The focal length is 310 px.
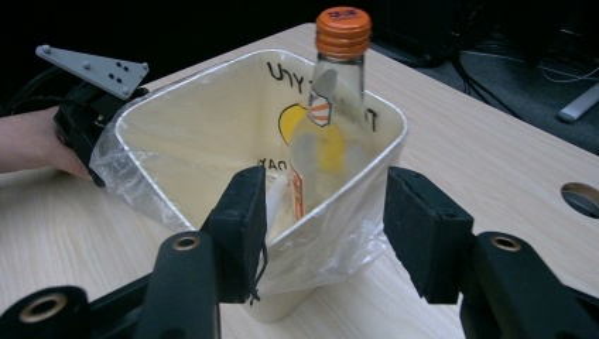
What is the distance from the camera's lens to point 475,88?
1539mm

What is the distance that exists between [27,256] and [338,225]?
1.036 ft

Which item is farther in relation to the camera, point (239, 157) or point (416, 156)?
point (416, 156)

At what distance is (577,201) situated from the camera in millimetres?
349

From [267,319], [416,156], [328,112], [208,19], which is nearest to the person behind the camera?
[328,112]

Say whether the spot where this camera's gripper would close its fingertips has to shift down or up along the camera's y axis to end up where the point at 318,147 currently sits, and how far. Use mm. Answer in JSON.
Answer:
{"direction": "up", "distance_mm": 23}

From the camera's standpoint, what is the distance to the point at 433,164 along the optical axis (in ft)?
1.221

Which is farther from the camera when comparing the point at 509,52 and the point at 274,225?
the point at 509,52

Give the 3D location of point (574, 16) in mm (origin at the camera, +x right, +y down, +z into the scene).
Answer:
(1537, -857, 1701)

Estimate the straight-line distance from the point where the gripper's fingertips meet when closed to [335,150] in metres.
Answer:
0.086

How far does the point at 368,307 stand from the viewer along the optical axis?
0.263 meters

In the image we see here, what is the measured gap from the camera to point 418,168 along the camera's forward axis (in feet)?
1.206

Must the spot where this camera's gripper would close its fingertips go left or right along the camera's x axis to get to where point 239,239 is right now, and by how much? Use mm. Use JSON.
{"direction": "left", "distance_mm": 23}

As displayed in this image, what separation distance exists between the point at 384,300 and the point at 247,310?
0.387ft

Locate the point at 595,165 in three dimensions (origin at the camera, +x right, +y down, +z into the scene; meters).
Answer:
(0.357, -0.005, 0.365)

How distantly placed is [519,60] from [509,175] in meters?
1.792

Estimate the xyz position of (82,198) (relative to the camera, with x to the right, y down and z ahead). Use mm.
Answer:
(-246, 32, 347)

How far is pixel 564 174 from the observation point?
1.172 ft

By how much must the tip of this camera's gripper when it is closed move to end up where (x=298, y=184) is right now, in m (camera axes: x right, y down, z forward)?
(-0.009, 0.002, 0.109)

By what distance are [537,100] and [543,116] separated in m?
0.118

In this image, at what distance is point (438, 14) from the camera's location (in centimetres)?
152.2

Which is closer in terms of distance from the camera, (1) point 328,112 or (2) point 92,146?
(1) point 328,112

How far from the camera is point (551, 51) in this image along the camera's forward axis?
5.754 ft

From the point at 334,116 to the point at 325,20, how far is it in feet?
0.170

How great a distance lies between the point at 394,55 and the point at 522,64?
69.4cm

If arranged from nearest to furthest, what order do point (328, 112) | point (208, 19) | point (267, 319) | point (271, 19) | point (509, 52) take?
1. point (328, 112)
2. point (267, 319)
3. point (208, 19)
4. point (271, 19)
5. point (509, 52)

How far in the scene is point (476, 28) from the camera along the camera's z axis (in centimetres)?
174.6
